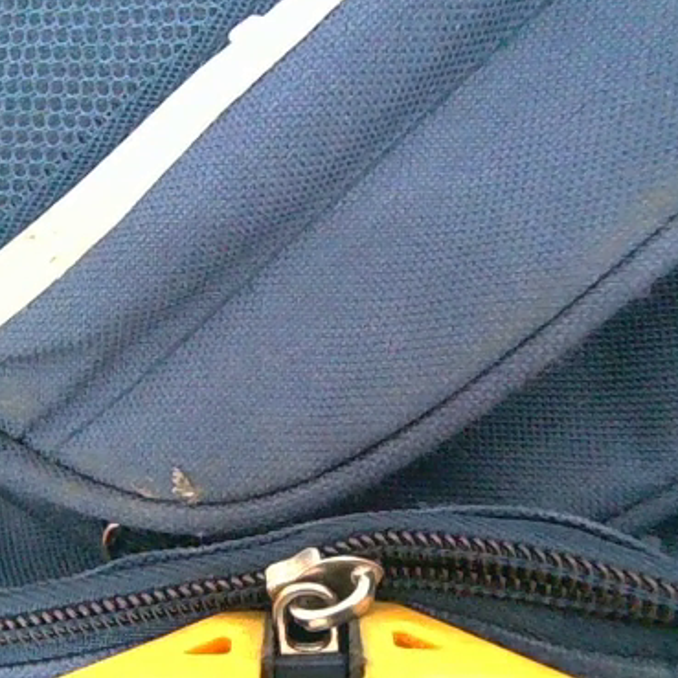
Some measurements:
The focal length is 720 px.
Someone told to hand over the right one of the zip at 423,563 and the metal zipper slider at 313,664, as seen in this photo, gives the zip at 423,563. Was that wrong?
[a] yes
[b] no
b

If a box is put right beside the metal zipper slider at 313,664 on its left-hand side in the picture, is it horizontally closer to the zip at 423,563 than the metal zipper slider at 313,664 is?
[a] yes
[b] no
b

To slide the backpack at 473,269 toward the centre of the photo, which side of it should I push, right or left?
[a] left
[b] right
b

